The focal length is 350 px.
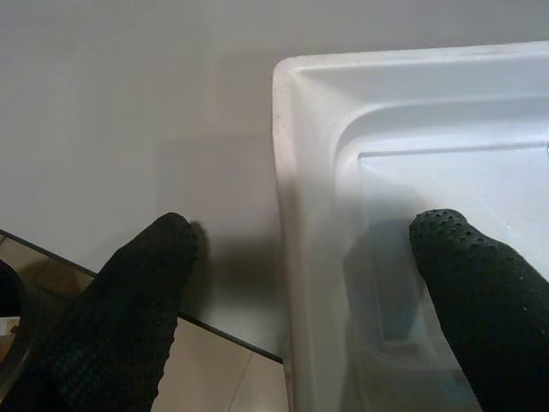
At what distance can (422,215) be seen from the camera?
4.07 inches

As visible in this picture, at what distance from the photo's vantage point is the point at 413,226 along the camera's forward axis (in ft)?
0.342
